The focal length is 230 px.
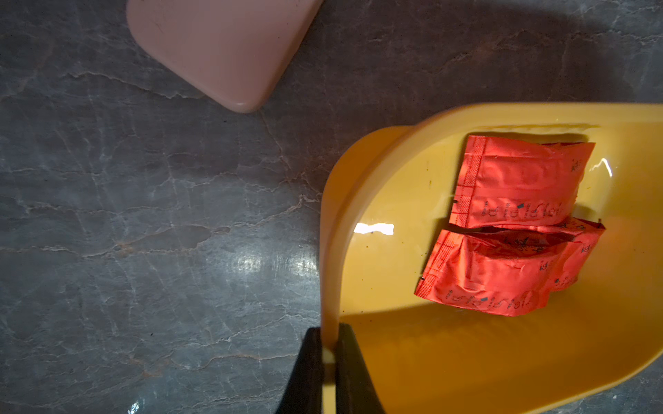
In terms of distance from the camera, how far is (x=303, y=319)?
18.4 cm

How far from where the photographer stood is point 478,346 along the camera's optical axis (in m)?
0.167

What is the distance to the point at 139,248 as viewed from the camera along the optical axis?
0.511 ft

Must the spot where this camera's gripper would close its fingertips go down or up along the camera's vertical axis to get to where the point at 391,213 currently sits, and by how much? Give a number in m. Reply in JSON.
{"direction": "up", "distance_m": 0.046}

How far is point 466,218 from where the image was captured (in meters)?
0.144

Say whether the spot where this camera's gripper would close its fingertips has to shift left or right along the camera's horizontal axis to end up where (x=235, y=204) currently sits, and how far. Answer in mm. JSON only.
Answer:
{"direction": "left", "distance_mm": 64}

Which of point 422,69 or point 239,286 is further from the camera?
point 239,286

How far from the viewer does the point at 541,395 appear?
0.146 meters

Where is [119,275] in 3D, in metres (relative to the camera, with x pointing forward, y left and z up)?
(0.159, 0.144, -0.045)

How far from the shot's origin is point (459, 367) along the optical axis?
15.6 centimetres

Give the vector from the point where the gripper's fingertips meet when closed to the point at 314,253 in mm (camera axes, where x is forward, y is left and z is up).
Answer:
(77, 12, 17)

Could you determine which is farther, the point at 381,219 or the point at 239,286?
the point at 239,286

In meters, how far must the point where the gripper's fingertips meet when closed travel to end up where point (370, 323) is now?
0.082

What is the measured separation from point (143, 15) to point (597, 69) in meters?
0.281

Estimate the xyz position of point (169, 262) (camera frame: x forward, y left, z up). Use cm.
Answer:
(16.1, 11.1, -3.7)

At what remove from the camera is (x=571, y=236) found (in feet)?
0.517

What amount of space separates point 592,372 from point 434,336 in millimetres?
102

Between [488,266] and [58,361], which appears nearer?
[488,266]

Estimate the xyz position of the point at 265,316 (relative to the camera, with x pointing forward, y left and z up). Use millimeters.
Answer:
(179, 50, -81)

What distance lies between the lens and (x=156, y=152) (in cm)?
14.3

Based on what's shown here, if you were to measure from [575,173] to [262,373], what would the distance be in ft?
0.859

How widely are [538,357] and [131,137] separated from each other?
0.302 meters

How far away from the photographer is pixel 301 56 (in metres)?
0.141

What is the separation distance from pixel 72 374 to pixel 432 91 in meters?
0.322

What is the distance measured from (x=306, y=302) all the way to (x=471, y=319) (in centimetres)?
12.9
